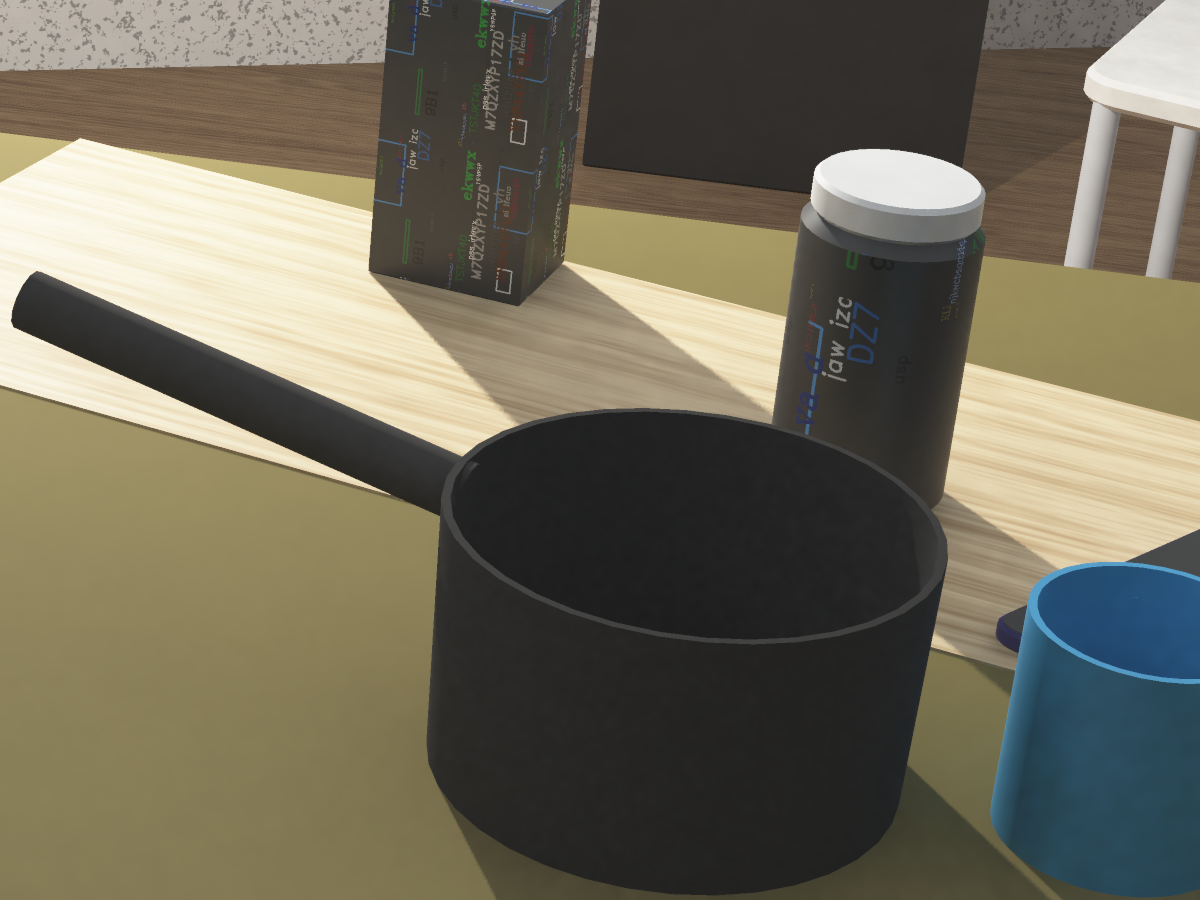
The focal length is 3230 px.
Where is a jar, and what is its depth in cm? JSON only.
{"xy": [883, 310], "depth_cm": 125.1}
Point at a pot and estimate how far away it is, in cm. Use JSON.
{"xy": [641, 547], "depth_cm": 117.3}
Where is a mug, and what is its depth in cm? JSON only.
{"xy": [1106, 731], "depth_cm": 104.9}
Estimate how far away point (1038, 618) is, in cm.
106.8
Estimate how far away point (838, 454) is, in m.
1.138
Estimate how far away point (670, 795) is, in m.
1.029
